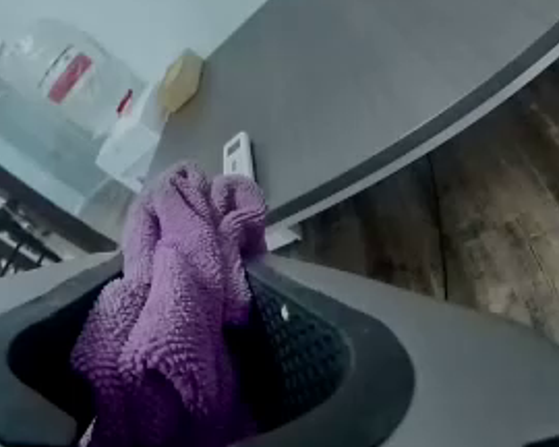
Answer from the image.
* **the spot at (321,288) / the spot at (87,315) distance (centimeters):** 6
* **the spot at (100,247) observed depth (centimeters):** 220
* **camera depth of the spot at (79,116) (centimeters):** 81
